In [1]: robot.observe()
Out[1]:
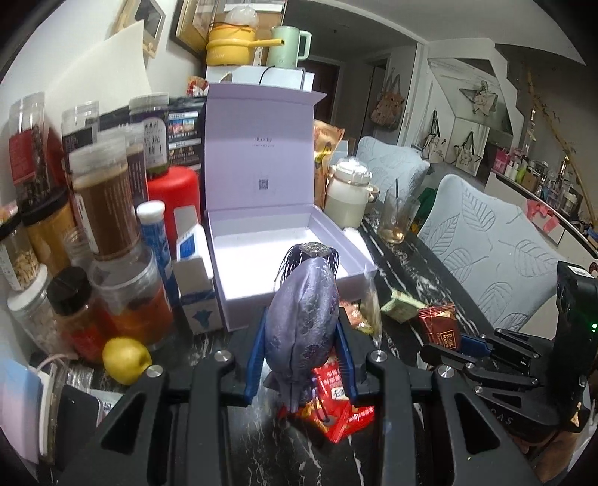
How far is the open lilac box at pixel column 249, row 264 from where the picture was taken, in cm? About 38 cm from the camera.
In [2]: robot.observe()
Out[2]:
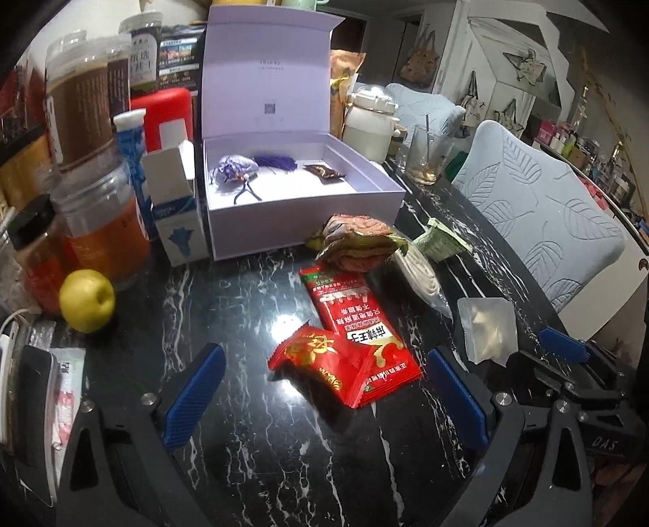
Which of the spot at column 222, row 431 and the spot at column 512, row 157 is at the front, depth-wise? The spot at column 222, row 431 is closest.
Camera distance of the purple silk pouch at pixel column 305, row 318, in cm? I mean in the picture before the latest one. 9 cm, roughly.
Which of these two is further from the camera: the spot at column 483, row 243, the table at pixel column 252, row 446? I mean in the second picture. Looks like the spot at column 483, row 243.
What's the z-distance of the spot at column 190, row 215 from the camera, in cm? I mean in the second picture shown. Estimated at 19 cm.
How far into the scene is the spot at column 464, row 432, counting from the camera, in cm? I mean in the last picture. It's about 6 cm away.
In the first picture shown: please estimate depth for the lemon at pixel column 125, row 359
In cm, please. Depth: 16 cm.
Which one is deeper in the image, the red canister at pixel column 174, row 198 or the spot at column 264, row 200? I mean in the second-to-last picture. That's the spot at column 264, row 200.
